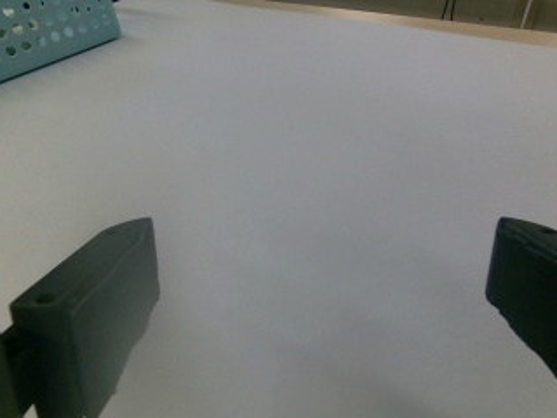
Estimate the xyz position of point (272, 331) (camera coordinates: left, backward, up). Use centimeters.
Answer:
(0.2, -14.8, -4.8)

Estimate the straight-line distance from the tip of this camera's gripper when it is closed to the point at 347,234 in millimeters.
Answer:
68

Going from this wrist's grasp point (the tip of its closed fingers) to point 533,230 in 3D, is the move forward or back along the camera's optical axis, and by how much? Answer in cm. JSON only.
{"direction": "back", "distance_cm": 3.2}

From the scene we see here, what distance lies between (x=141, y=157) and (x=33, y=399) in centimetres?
20.1

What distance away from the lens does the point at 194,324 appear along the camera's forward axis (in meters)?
0.155

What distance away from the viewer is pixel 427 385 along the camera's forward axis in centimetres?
12.9

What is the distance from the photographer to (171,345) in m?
0.150

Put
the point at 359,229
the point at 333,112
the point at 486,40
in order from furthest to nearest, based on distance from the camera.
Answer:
the point at 486,40
the point at 333,112
the point at 359,229

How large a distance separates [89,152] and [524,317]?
263mm

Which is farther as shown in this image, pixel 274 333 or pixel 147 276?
pixel 274 333

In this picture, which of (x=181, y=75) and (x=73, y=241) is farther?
(x=181, y=75)

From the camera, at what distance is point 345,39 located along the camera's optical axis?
1.221 feet

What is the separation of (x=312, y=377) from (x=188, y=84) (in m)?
0.269

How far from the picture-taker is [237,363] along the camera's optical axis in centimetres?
14.0

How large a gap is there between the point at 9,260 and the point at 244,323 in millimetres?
130

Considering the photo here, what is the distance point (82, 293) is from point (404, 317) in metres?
0.121

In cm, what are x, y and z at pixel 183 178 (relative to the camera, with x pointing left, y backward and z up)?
(5.6, -22.5, 1.8)

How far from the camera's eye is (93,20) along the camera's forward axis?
407 mm

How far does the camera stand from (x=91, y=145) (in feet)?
0.872

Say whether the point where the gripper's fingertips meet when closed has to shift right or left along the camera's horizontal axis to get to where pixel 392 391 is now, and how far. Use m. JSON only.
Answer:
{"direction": "right", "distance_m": 0.027}

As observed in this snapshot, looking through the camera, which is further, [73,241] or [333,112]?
[333,112]

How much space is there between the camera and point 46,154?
0.870 ft

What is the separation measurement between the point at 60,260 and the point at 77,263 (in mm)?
136

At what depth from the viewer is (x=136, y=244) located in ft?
0.273

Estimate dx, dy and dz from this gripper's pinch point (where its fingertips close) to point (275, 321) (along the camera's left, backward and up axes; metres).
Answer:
(0.013, -0.040, -0.039)

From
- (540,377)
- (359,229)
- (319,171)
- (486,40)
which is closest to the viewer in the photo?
(540,377)

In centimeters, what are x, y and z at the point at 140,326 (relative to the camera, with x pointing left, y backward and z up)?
(3.1, -8.5, -2.6)
